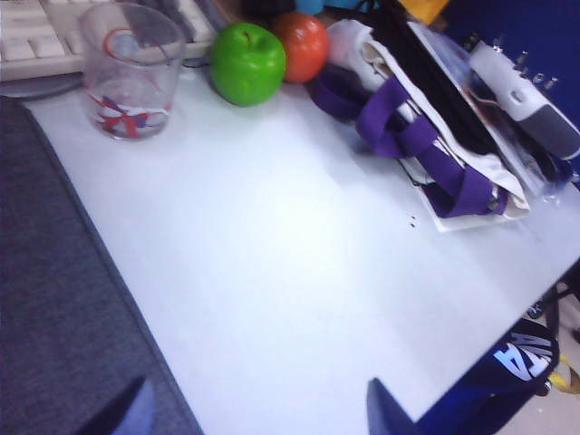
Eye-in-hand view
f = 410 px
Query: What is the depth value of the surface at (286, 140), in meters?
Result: 0.462 m
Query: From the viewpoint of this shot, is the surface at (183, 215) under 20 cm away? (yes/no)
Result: No
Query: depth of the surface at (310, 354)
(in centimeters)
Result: 34.0 cm
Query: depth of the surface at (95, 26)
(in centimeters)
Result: 33.6 cm
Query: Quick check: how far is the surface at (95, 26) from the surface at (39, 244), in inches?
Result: 7.2 in
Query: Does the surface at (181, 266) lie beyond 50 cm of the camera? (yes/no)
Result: No
